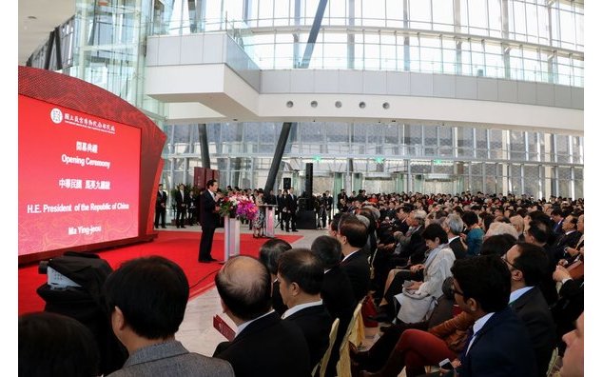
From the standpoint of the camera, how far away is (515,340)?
1.88m

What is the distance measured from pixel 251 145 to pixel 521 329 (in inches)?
739

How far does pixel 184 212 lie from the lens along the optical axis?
1563 centimetres

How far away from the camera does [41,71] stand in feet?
22.5

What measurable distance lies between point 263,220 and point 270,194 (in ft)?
10.5

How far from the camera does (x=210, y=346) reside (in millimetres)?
3902

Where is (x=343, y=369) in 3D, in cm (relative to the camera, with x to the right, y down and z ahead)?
(27, 114, 269)

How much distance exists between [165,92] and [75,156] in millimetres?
4929

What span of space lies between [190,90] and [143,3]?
2762mm

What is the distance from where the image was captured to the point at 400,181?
1995 cm

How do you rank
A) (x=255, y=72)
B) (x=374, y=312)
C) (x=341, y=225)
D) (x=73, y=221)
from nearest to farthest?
(x=341, y=225)
(x=374, y=312)
(x=73, y=221)
(x=255, y=72)

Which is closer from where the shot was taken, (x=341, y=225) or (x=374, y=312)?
(x=341, y=225)

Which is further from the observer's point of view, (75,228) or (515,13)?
(515,13)

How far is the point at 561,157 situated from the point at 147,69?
20115mm

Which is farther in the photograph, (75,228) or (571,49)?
(571,49)

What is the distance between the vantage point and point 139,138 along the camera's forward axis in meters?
9.54

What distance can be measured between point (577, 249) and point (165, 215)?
12920mm

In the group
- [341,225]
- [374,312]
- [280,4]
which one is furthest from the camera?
[280,4]

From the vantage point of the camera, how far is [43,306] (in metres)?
4.60

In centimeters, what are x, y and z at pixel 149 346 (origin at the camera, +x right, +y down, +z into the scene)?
(-44, 46, 125)

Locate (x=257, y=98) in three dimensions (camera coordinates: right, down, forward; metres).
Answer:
(-1.54, -3.13, 14.87)

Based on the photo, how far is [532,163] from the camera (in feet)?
68.8

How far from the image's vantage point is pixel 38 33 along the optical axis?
954cm
